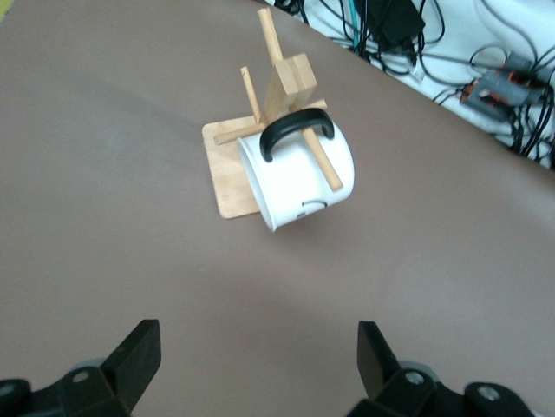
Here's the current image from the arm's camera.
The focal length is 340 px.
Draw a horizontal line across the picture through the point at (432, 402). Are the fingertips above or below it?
Above
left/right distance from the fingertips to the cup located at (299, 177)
2.6 centimeters right
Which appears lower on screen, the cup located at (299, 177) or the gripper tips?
The gripper tips
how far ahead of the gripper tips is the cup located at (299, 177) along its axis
Approximately 13.0 centimeters
